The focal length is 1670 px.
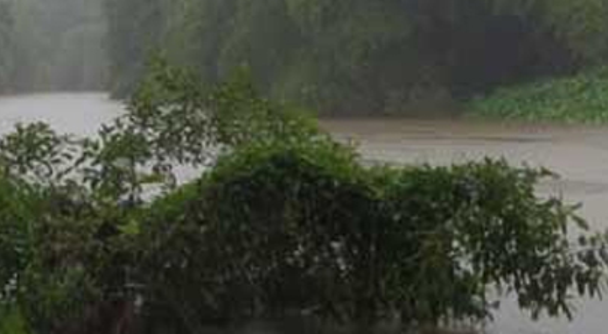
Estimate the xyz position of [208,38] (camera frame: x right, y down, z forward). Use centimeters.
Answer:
(-226, -306, 3969)

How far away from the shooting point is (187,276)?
7.37 metres

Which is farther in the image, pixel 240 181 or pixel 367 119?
pixel 367 119

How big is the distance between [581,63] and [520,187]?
90.6 feet

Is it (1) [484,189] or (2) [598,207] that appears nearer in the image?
(1) [484,189]

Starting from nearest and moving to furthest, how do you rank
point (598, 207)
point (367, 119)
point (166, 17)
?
1. point (598, 207)
2. point (367, 119)
3. point (166, 17)

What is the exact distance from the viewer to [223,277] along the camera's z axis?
25.1 ft

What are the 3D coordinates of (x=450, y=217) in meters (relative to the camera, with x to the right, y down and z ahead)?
(0.65, 0.23, 7.41)

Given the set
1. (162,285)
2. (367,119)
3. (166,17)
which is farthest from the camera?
(166,17)

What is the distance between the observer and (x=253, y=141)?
836cm

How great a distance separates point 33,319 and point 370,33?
26928 millimetres

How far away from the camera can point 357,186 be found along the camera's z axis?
7.50 meters

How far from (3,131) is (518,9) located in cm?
1059

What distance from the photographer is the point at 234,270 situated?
763 cm

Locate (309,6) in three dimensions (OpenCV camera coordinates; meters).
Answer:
(0.11, -3.26, 33.85)

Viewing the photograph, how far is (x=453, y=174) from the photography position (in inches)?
295

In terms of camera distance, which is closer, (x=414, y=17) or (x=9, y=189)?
(x=9, y=189)

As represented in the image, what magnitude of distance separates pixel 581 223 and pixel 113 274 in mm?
2108

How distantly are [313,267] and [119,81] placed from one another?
52953 millimetres

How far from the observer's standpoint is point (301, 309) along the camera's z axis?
7974 mm

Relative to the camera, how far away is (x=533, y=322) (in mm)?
8084

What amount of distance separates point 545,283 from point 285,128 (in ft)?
5.49

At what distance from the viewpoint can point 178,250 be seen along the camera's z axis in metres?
7.23
